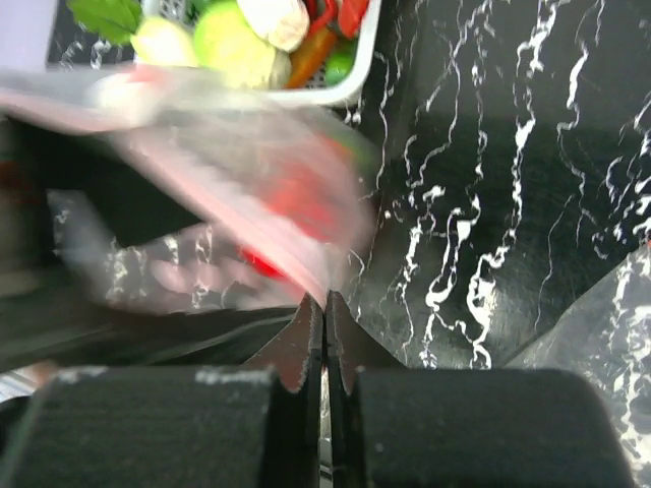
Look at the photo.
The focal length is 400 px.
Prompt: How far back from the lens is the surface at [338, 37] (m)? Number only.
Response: 0.407

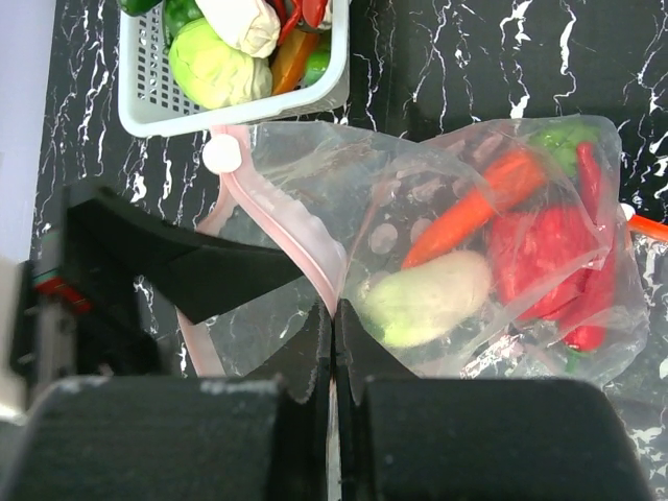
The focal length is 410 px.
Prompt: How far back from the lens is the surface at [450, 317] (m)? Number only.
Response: 0.321

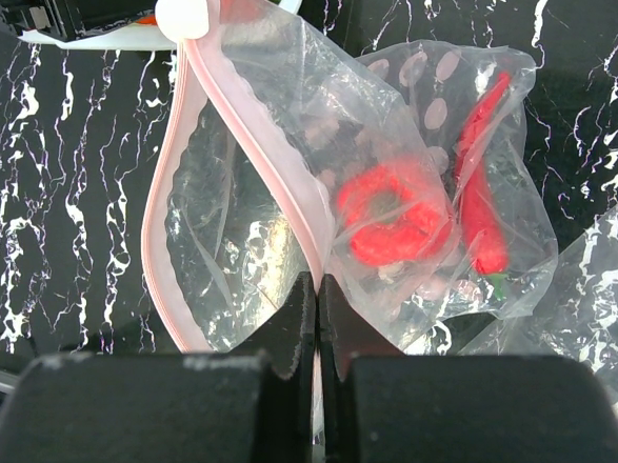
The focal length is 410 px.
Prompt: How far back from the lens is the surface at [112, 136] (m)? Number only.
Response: 0.444

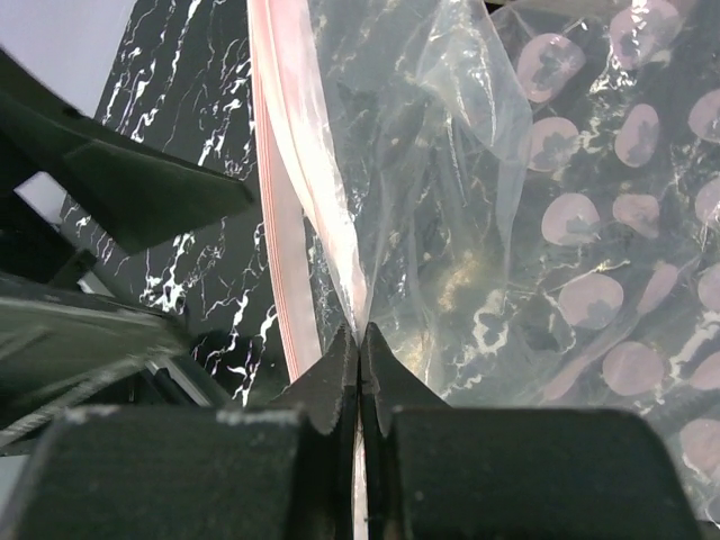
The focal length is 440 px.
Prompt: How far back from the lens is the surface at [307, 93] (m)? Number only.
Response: 0.146

